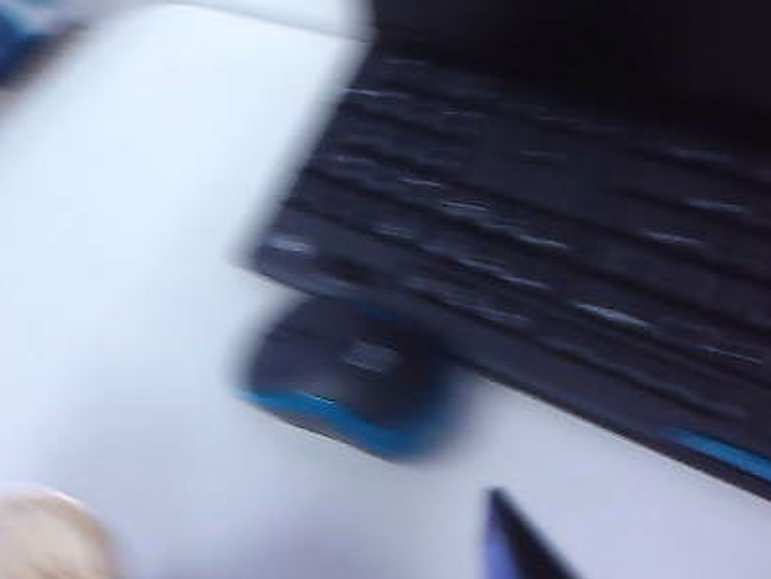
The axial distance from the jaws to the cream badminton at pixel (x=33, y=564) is 105 millimetres.
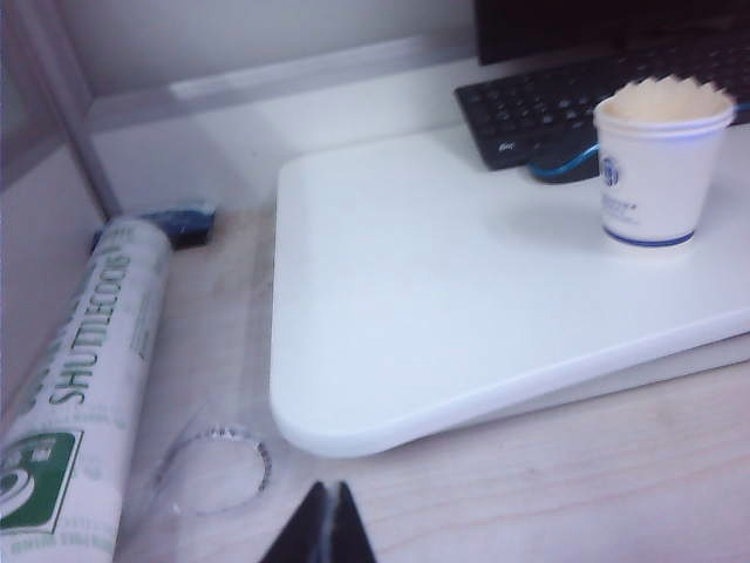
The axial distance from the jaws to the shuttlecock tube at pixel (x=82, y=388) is 178 millimetres.
